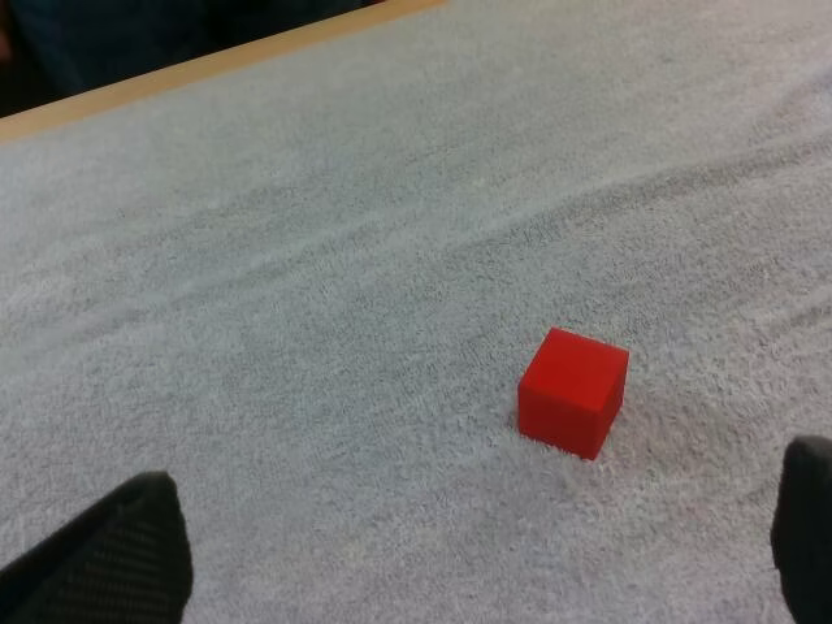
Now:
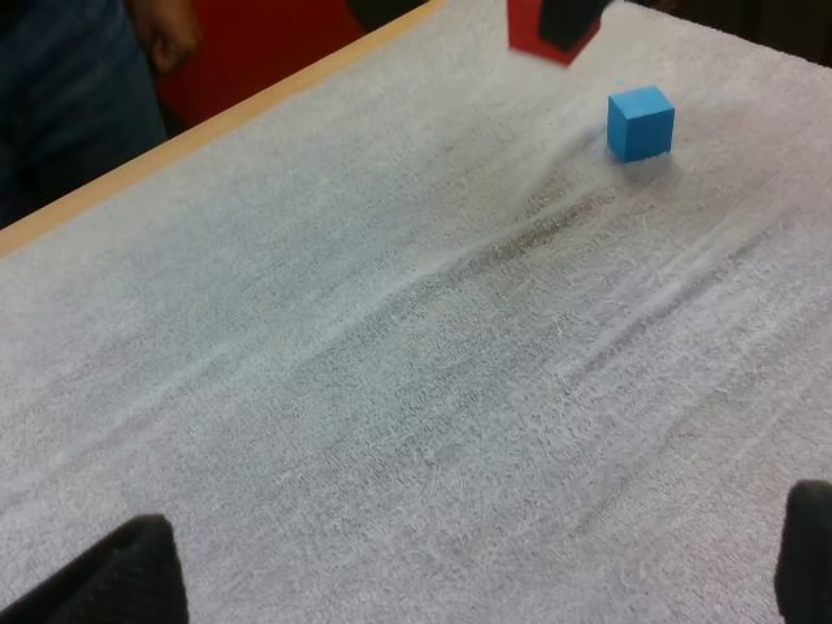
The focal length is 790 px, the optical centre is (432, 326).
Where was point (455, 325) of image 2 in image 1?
[638, 241]
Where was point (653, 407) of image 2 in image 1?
out of view
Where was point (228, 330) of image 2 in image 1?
[383, 197]
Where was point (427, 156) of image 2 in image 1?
[639, 64]
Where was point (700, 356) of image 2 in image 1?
out of view
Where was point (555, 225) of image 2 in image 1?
[781, 159]
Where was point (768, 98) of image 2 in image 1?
out of view
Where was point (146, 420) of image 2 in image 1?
[280, 266]
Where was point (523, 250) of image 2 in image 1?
[736, 178]
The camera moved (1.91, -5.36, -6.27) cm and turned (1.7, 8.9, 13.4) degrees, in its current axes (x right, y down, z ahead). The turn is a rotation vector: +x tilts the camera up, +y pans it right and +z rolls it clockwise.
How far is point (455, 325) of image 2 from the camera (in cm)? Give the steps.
Same point in image 1: (638, 241)
Lens distortion: small
Without the rotation = (638, 241) rotated by (-1.7, -8.9, -13.4) degrees = (490, 236)
Shift in y = 236 - 325 = -89 px
Pixels from centre = 236 - 326 = -90 px
Depth = (focal length × move down - pixels from centre × move ahead) / shift = (790 × (-5.36) - (-90) × (-6.27)) / (-89) = (-4234.4 - 564.3) / (-89) = -4798.7 / (-89) = 53.9 cm
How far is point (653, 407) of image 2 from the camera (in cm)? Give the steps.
Same point in image 1: out of view, so can't triangulate
Depth by eye ≈ 47.3 cm
